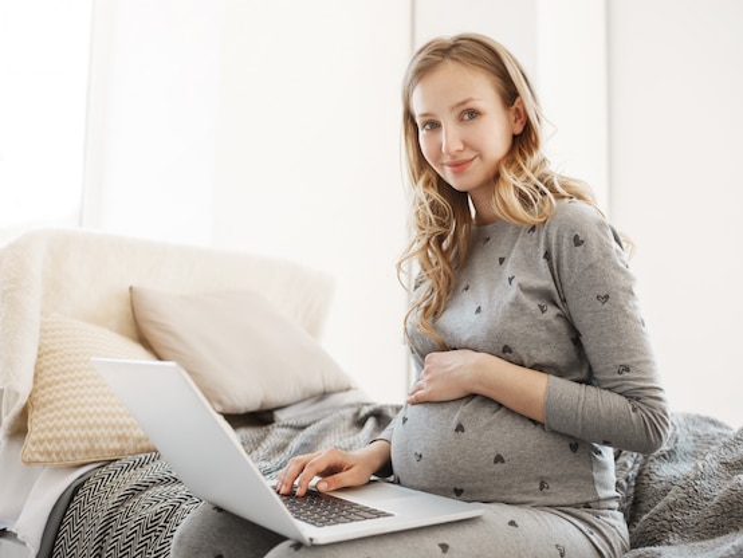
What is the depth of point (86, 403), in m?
1.457
